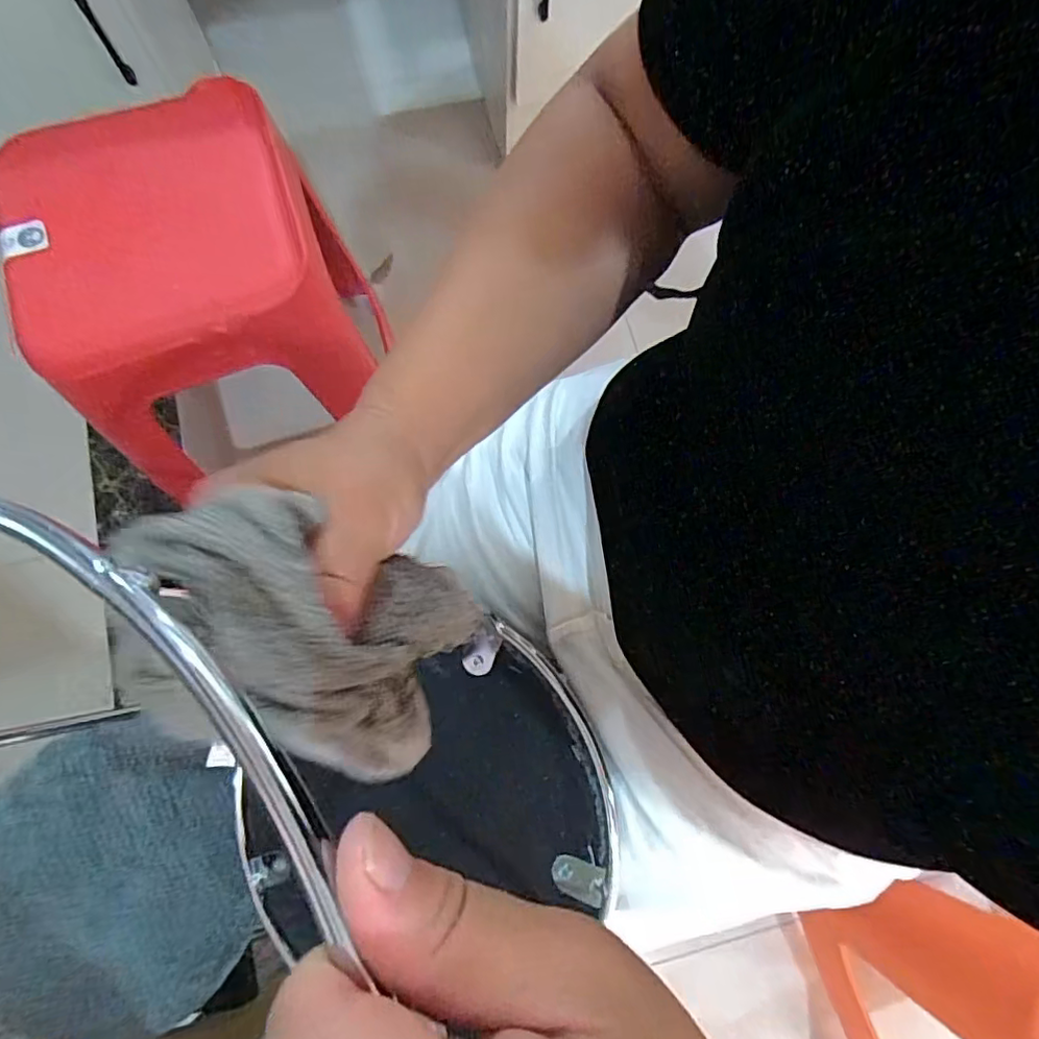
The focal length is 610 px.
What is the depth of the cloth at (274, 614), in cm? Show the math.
Opposite edges: (112, 622), (483, 622)
True size ~ 12.2 cm
Size in the image = 483 - 112 = 371 px
Distance from the camera = focal length * true size / size in the image = 610 * 12.2 / 371 = 20.1 cm
